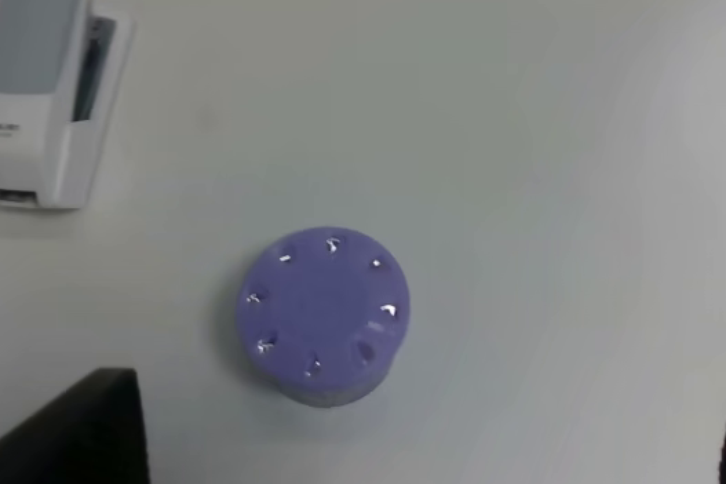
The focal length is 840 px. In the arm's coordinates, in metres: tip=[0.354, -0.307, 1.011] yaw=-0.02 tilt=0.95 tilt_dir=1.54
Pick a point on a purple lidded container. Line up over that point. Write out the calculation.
Purple lidded container: pixel (323, 316)
Where the gripper would land: below the image
Gap right in the image ≈ -0.034 m
Gap up in the image ≈ 0.117 m
Image right, in the arm's axes = (cos(yaw), sin(yaw)) = (cos(-0.02), sin(-0.02)) = (1.000, -0.020)
Image up, in the arm's axes = (-sin(yaw), cos(yaw)) = (0.020, 1.000)
Move = gap right * image right + gap up * image up = -0.034 * (1.000, -0.020) + 0.117 * (0.020, 1.000) = (-0.032, 0.118) m
Target = tip + move = (0.354, -0.307) + (-0.032, 0.118) = (0.322, -0.189) m
Length of the move = sqrt((-0.032)^2 + 0.118^2) = 0.122 m
Lined up before moving (within 0.02 m)? 0.122 >= 0.02, so no
